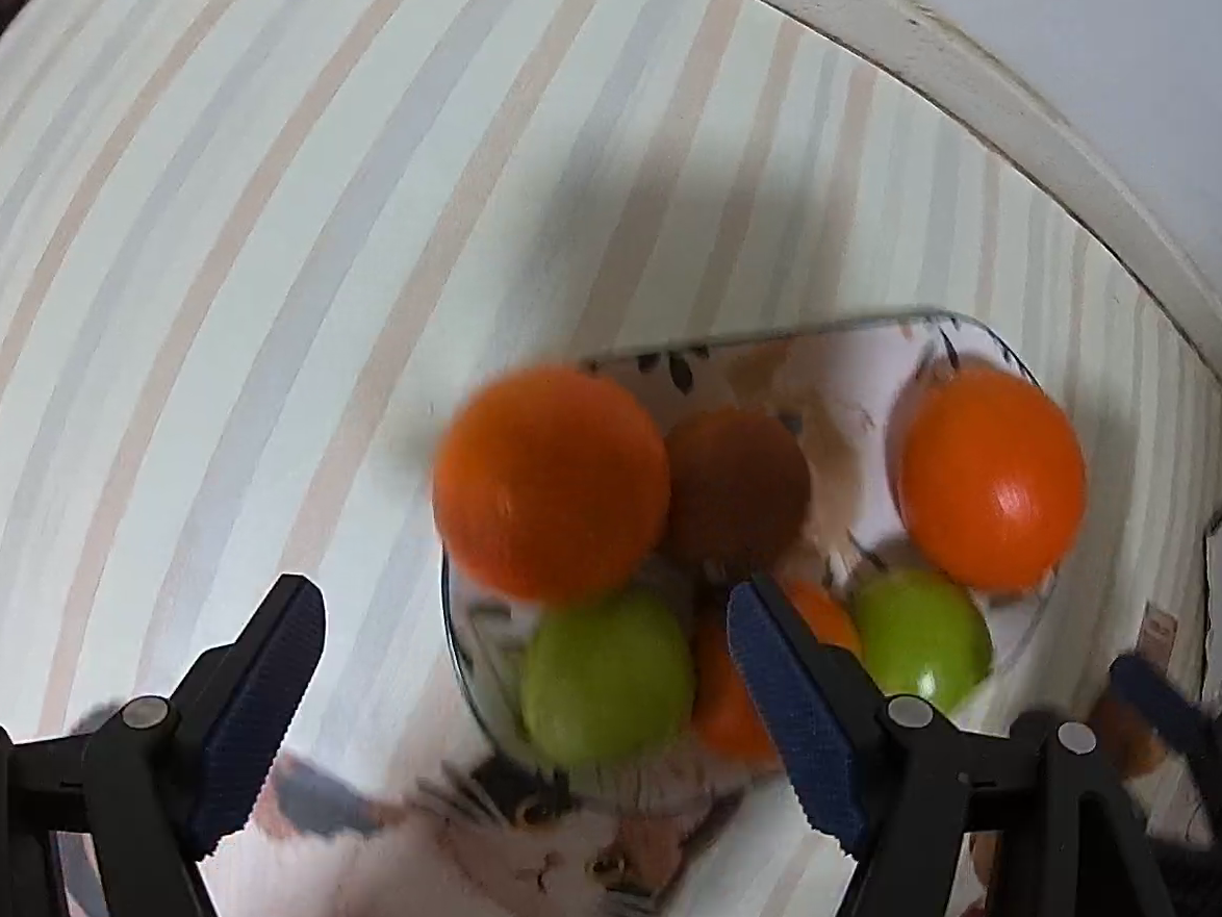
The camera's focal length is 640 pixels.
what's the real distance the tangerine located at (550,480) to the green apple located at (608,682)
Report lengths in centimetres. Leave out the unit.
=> 6.0
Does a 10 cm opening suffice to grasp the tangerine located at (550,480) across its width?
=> Yes
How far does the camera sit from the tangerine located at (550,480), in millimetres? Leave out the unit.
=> 147
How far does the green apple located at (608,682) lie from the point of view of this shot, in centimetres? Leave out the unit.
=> 15.9
